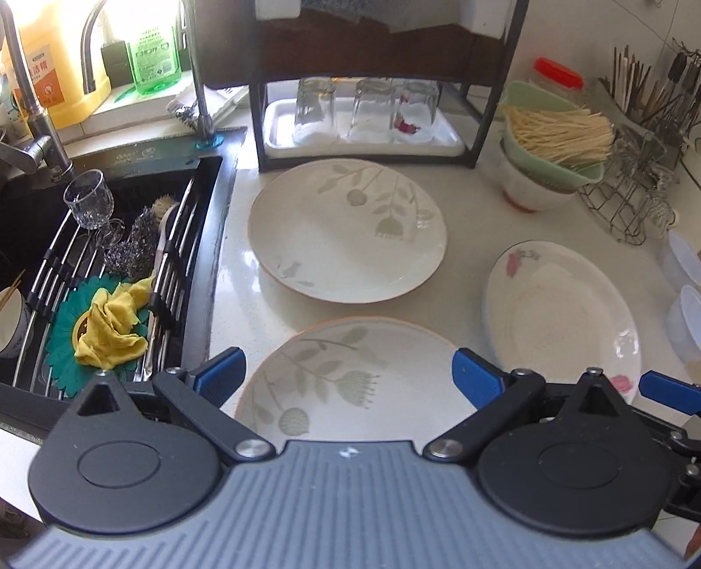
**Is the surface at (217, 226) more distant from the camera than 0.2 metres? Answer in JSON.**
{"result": true}

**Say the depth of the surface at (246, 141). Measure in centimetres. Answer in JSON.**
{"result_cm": 42.8}

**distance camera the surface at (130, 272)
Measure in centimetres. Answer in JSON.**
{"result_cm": 35.7}

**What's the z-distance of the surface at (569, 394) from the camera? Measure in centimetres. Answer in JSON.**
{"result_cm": 7.9}

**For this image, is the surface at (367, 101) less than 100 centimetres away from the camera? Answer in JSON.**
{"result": true}

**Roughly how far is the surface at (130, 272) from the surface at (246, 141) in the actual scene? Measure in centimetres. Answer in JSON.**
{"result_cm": 24.2}

